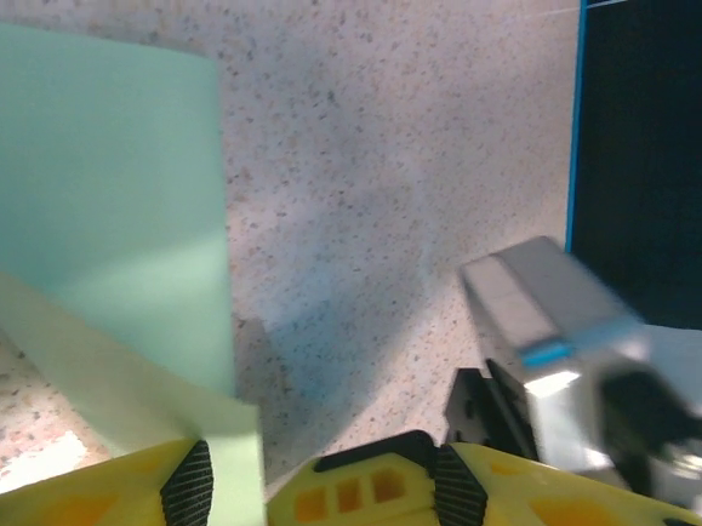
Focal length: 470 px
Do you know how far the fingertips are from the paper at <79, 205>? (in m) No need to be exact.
Looks like 0.08 m.

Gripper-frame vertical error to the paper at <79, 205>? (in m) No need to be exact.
The gripper should go 0.04 m up.

